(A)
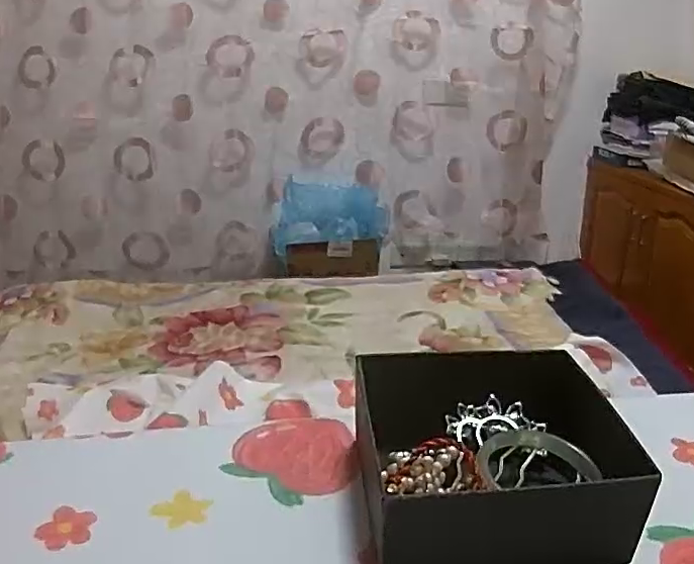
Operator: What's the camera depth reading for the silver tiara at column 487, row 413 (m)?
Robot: 0.35
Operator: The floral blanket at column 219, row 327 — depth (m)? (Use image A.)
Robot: 1.22
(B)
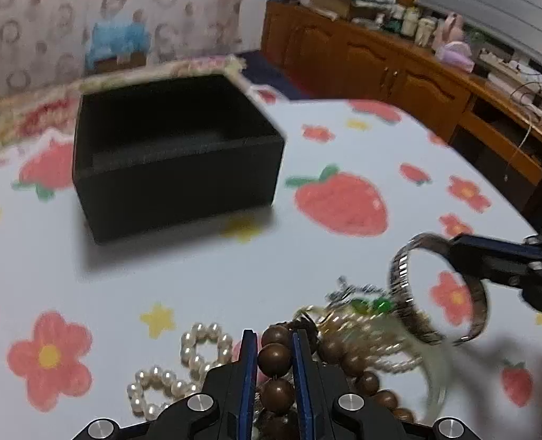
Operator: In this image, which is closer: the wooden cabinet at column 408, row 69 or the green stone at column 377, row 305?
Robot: green stone
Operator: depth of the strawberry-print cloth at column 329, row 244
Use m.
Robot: 0.22
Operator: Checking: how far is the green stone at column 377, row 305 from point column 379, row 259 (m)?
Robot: 0.04
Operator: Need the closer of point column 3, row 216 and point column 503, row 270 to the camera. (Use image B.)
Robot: point column 503, row 270
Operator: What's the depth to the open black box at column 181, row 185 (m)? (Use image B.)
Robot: 0.19
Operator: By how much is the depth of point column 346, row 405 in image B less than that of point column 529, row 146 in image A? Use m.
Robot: 2.08
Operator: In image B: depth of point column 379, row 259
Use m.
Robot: 0.21
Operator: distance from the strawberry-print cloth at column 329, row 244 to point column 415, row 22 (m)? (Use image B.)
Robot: 1.75
